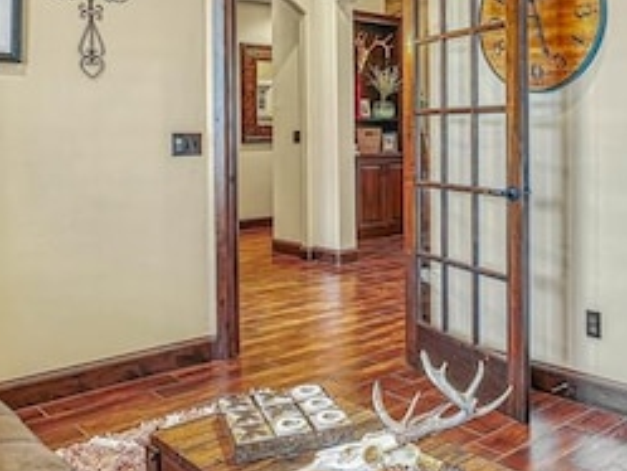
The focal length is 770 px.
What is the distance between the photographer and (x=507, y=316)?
305cm

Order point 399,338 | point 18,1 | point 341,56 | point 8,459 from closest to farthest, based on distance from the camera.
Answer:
point 8,459, point 18,1, point 399,338, point 341,56

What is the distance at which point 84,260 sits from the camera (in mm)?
3535

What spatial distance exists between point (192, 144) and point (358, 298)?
1937 millimetres

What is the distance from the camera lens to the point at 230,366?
384cm

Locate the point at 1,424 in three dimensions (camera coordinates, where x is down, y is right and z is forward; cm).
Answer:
(41, -70, 192)

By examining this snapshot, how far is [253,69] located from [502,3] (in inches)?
228

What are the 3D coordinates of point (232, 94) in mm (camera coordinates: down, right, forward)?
(-700, -383, 3760)

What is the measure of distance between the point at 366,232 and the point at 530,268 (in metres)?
4.09

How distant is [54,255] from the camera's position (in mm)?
3460

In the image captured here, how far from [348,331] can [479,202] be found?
146cm

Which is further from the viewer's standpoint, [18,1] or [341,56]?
[341,56]

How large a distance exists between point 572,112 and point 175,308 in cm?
205

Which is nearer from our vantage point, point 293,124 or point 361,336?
point 361,336

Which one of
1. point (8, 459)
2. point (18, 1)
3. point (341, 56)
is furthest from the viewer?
point (341, 56)

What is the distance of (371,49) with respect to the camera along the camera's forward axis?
7.25m

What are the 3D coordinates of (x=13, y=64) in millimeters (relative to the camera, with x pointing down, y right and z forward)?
(-719, -1217, 3245)

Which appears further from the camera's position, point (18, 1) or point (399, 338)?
point (399, 338)

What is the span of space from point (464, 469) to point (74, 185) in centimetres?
234

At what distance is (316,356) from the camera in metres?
3.97

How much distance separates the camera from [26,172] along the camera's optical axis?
11.0 ft

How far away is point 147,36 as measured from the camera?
3560 millimetres

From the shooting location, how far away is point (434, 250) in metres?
3.52
